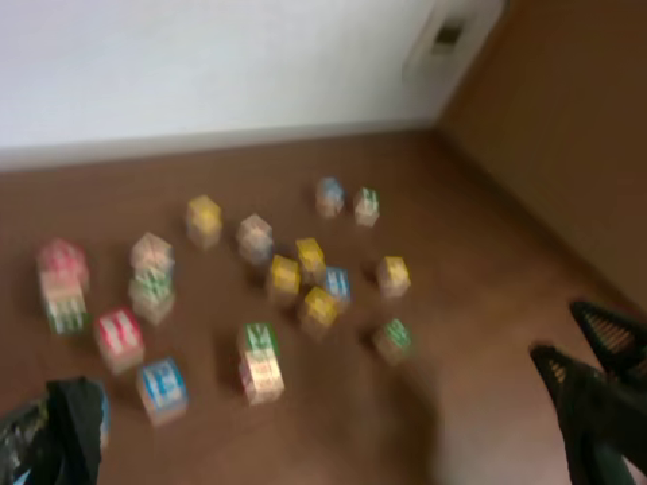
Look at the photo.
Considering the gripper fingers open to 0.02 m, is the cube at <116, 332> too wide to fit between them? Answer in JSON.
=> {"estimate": true}
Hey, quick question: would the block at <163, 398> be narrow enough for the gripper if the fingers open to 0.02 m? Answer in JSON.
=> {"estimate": false}
